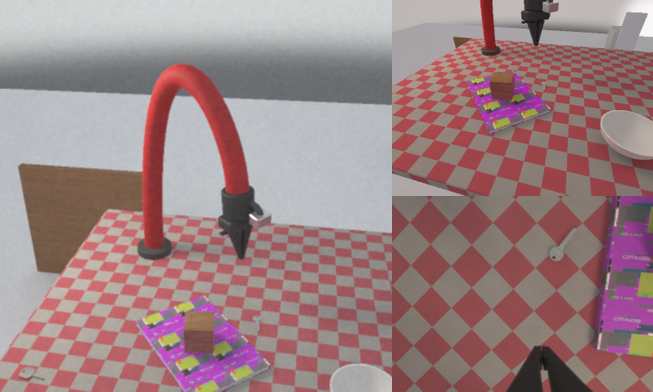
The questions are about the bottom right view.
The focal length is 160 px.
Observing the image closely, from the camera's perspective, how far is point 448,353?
226 millimetres

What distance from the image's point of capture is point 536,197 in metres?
0.201

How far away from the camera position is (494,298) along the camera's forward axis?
0.707 ft

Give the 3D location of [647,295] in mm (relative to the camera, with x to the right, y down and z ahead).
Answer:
(152, 2, 190)

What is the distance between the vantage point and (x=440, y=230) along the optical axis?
8.38 inches

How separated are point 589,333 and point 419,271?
25.0 centimetres

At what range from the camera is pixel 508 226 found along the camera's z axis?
207 mm

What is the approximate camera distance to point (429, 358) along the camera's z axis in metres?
0.229

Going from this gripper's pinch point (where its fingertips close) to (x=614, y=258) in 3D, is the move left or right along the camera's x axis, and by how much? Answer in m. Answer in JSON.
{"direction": "right", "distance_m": 0.098}

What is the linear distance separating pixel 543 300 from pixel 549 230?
91 mm

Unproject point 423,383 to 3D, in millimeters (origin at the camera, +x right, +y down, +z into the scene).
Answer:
(-147, 132, 233)

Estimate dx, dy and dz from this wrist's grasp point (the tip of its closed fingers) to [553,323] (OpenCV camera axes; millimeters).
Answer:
(28, -1, 100)

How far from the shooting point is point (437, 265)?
0.217 m

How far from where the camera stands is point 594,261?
0.203 meters

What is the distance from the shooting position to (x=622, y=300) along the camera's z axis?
0.632 ft

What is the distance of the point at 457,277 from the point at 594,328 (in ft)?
0.652

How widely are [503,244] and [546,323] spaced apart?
0.401ft

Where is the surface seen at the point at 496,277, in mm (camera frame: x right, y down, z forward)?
(-36, -22, 213)

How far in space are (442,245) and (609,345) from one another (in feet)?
0.845

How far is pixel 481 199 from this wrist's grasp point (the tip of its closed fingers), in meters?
0.202

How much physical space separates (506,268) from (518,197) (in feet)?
0.304
